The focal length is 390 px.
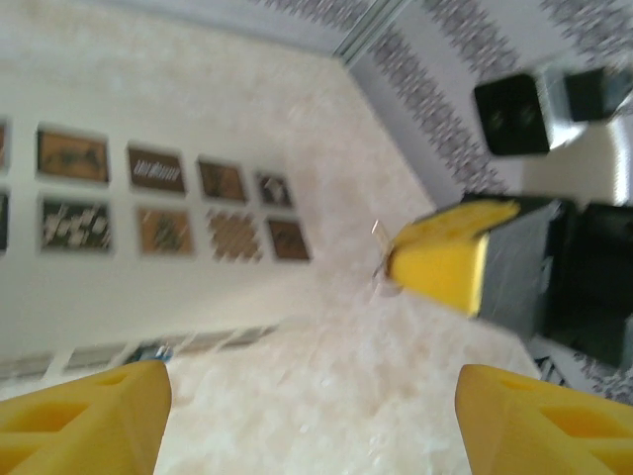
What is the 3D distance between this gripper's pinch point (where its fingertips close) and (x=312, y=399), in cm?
28.8

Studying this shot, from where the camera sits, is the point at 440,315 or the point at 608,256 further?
the point at 440,315

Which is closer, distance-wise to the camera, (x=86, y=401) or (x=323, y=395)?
(x=86, y=401)

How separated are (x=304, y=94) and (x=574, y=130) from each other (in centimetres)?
51.2

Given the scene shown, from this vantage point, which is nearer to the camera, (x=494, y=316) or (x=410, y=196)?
(x=494, y=316)

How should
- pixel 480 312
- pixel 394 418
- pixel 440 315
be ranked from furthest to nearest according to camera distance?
pixel 440 315 → pixel 394 418 → pixel 480 312

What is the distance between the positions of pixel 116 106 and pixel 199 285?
0.144 meters

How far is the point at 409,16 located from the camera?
75.1 centimetres

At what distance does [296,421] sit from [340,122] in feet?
1.600

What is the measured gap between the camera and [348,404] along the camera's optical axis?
0.382 m

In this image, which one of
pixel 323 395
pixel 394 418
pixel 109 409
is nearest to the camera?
pixel 109 409

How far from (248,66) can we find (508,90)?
0.467 meters

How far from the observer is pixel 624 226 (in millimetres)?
159

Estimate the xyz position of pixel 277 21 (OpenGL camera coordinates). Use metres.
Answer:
(-0.056, 0.379, -0.667)

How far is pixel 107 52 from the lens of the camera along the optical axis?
0.412 metres

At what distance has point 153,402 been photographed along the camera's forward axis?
0.086 meters

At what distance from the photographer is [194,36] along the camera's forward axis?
52.2cm

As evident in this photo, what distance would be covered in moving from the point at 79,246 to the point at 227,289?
3.59 inches

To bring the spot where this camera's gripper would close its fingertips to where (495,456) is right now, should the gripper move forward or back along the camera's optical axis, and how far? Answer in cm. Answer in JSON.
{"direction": "back", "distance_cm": 1.7}

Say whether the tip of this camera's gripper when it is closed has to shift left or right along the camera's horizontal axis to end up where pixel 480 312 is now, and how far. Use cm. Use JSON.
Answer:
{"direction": "right", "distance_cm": 6.8}

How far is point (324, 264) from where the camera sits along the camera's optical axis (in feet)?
1.511

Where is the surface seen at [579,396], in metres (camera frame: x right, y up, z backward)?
(0.051, -0.029, -0.073)

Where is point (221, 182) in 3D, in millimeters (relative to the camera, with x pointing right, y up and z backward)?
(-69, 45, -302)

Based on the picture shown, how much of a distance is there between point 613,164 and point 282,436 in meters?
0.295

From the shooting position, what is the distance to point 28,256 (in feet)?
0.643

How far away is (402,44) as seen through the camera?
772 millimetres

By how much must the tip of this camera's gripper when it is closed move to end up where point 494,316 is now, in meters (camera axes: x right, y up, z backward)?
(0.076, 0.003, -0.068)
